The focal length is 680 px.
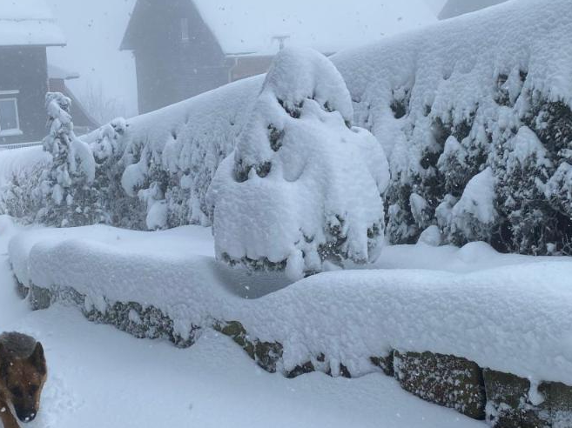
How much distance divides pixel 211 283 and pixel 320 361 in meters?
1.18

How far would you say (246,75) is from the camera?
91.4 ft

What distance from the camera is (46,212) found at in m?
12.6

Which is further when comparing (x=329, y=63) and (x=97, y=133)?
(x=97, y=133)

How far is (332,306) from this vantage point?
4169 mm

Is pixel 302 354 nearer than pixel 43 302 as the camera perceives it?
Yes

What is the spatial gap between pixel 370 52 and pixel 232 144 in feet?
6.14

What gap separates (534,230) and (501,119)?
0.87 meters

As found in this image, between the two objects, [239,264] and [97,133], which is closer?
[239,264]

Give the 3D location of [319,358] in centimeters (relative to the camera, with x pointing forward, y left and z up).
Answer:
(422, -21, -90)

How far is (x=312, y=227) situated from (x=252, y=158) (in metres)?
0.73

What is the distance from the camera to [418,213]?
5.87 meters

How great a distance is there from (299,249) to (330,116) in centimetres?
111

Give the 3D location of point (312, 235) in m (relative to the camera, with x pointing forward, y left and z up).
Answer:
(4.78, -0.18, -0.15)

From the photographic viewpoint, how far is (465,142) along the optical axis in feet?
18.0

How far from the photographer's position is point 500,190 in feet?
16.9

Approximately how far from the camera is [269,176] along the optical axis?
16.3 feet

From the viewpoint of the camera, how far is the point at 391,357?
3926mm

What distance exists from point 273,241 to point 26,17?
1027 inches

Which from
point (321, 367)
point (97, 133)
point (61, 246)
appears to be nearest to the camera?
point (321, 367)

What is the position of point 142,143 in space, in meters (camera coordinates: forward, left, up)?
(10.01, 2.11, 1.04)

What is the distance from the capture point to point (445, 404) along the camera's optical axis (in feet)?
12.0

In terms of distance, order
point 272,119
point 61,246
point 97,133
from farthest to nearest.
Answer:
1. point 97,133
2. point 61,246
3. point 272,119
